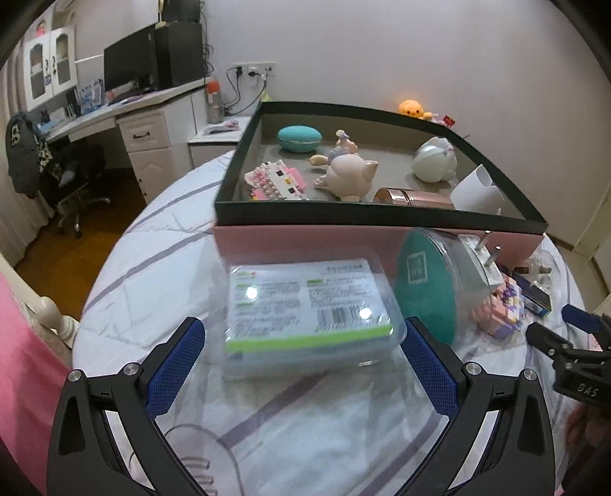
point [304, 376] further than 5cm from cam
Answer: yes
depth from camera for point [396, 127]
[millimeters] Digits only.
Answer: 279
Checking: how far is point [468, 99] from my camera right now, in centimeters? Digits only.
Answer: 87.9
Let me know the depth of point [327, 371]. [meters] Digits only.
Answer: 0.107
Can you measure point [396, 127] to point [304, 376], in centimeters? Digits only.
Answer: 32.4
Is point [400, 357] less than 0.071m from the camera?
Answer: no
